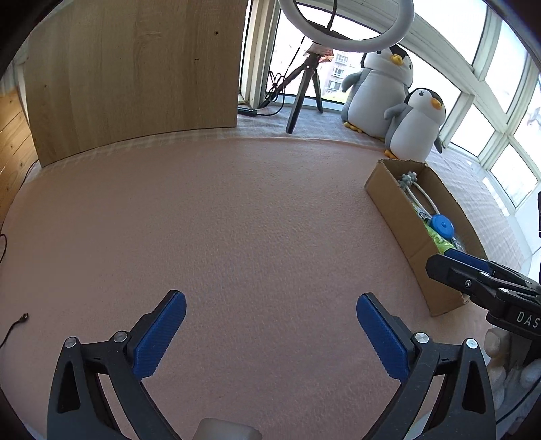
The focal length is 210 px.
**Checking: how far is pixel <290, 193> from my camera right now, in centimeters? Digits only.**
30.2

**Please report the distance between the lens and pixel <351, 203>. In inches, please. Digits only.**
12.3

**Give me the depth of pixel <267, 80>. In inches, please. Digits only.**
15.9

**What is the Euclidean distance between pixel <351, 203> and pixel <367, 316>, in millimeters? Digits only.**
247

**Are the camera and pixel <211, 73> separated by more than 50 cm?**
No.

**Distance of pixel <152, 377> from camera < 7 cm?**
No.

